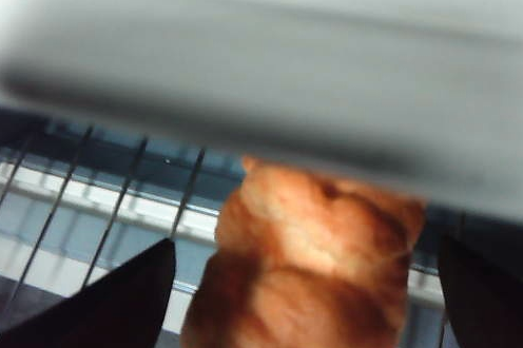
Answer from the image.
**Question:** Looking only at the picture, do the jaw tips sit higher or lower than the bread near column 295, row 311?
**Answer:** Higher

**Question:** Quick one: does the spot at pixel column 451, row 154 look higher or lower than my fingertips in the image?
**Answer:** Higher

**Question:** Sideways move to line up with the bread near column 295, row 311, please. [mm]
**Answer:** Left: 3 millimetres

